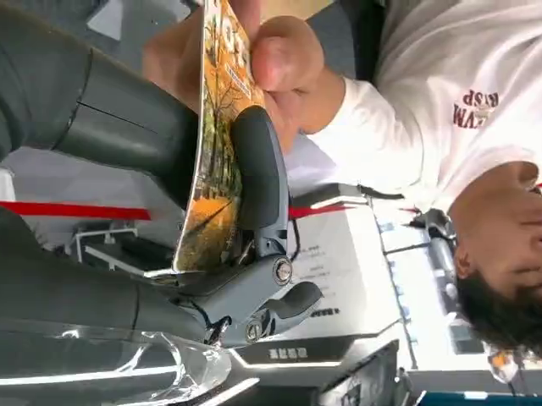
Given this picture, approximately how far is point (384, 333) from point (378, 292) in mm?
557

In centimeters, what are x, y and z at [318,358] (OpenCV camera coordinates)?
(68.0, 224.3, 531.1)

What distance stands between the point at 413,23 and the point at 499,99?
0.201m

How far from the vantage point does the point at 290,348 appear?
214.22 inches

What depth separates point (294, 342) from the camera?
542.8 centimetres

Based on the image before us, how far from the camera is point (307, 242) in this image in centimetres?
544.9

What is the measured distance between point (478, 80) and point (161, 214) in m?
0.918

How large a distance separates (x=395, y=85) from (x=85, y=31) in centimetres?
137.0

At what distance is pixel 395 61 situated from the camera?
2.297 ft

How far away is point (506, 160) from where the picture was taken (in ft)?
2.114

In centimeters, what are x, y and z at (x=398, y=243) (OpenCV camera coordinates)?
(178.9, 57.0, 530.1)

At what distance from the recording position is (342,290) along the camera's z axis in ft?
17.265

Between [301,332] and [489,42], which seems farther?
[301,332]

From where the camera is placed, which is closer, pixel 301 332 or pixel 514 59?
pixel 514 59

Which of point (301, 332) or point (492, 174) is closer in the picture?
point (492, 174)

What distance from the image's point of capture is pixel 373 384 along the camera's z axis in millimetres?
2994

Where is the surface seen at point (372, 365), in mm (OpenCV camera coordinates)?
(810, 1317, 2993)

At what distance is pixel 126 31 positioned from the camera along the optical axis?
1317mm

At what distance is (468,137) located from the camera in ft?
2.089

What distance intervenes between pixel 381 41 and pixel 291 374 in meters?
5.302

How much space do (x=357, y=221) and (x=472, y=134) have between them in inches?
187.40
